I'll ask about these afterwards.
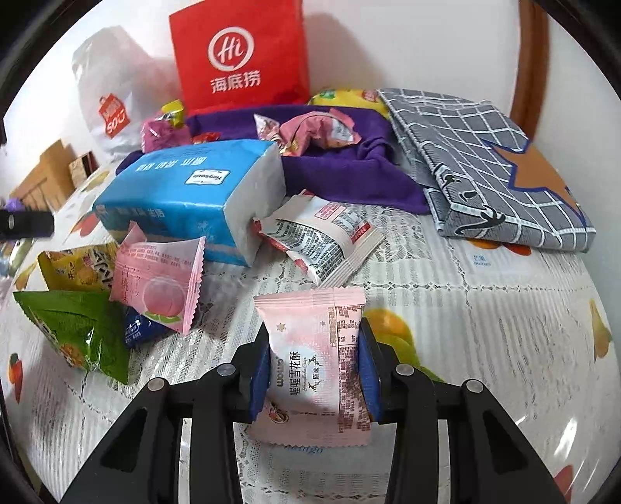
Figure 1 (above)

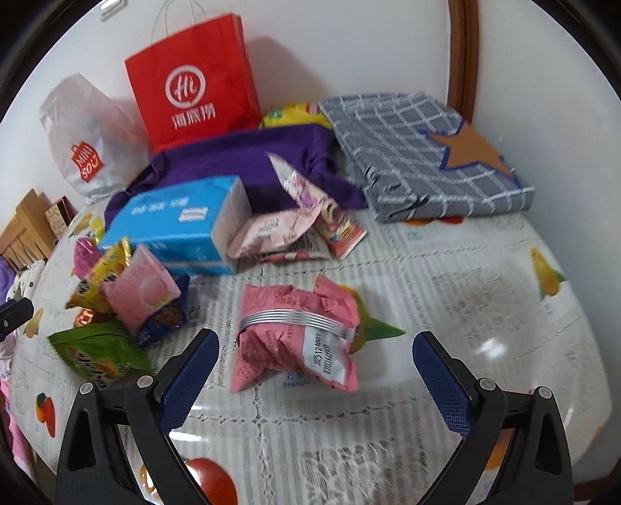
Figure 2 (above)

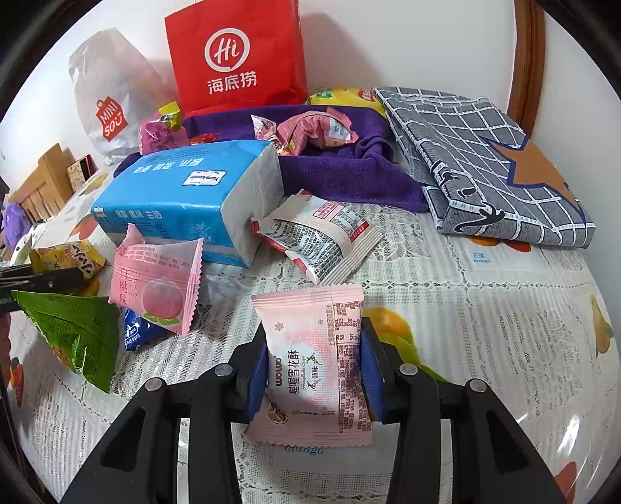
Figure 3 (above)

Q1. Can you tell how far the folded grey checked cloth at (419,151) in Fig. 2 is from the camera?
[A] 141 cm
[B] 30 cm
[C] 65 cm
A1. [B] 30 cm

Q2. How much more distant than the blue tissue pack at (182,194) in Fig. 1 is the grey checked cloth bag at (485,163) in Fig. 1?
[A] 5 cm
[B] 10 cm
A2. [B] 10 cm

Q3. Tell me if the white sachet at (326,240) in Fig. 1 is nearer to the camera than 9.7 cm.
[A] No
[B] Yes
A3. [A] No

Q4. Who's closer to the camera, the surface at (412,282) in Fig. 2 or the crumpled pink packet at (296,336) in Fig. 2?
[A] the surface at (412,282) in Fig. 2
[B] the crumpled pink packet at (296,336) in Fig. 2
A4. [B] the crumpled pink packet at (296,336) in Fig. 2

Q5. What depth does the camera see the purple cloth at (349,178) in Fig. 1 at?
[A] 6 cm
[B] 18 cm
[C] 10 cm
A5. [B] 18 cm

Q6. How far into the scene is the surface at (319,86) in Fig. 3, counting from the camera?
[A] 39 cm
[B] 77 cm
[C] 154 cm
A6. [A] 39 cm

